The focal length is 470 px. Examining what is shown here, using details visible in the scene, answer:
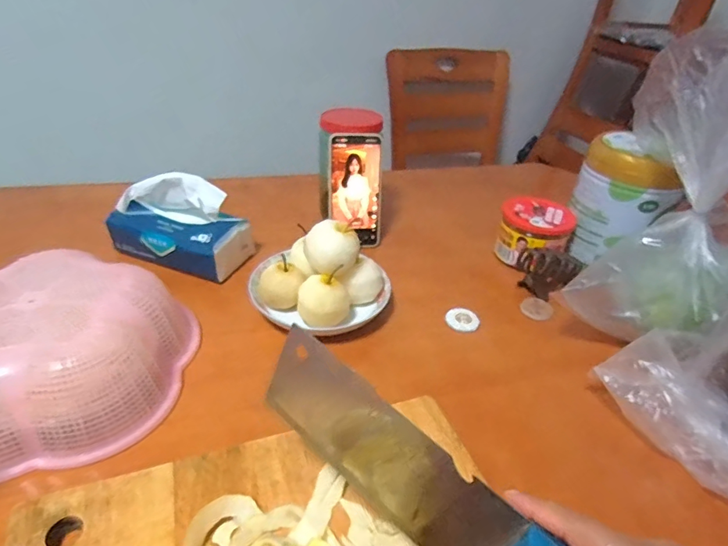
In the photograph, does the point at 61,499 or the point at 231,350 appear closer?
the point at 61,499

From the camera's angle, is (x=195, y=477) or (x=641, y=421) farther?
(x=641, y=421)

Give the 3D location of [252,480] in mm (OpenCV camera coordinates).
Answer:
(-90, 168, 371)

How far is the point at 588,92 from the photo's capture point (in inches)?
57.00

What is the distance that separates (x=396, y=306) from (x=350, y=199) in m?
0.184

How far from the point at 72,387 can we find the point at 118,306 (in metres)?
0.083

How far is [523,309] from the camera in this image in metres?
0.607

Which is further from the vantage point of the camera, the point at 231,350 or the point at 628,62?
the point at 628,62

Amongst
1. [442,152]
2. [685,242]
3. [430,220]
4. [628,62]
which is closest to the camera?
[685,242]

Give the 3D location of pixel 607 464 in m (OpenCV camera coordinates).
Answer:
(0.228, 0.179, 0.433)

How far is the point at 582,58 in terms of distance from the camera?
1468 mm

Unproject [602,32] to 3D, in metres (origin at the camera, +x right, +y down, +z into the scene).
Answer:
(0.670, -0.675, 1.345)

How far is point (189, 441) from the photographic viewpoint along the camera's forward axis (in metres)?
0.415

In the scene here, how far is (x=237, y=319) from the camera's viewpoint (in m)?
0.551

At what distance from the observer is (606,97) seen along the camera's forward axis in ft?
4.510

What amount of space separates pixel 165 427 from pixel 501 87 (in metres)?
1.416

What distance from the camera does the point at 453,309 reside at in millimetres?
594

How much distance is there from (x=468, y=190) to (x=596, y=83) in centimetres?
82.3

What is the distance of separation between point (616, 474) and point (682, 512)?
5.4 centimetres

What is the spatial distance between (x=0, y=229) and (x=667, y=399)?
2.838ft

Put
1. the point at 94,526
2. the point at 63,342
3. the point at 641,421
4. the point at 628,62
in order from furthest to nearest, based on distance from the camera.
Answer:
the point at 628,62, the point at 641,421, the point at 63,342, the point at 94,526

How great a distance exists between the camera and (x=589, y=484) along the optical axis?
0.418 m

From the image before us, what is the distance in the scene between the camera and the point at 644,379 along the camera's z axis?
448mm
